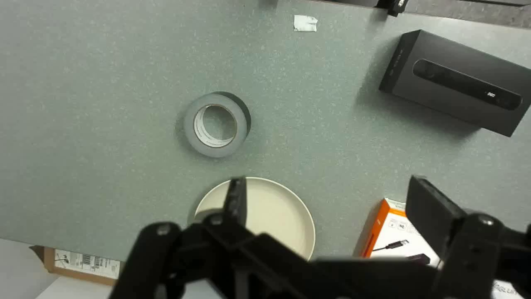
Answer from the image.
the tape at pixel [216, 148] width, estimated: 12 centimeters
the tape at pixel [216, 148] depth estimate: 57 centimeters
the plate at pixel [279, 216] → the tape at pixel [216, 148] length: 20 centimeters
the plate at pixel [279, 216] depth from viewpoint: 64 centimeters
